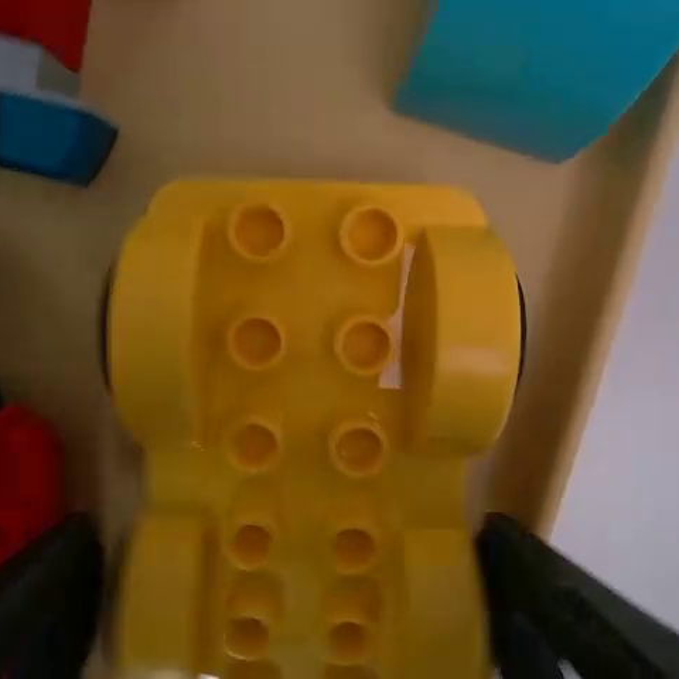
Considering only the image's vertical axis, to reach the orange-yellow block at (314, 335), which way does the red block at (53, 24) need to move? down
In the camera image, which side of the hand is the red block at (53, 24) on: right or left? left
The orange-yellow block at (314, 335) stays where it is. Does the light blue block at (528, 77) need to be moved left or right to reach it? left
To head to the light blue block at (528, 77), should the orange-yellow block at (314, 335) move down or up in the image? up
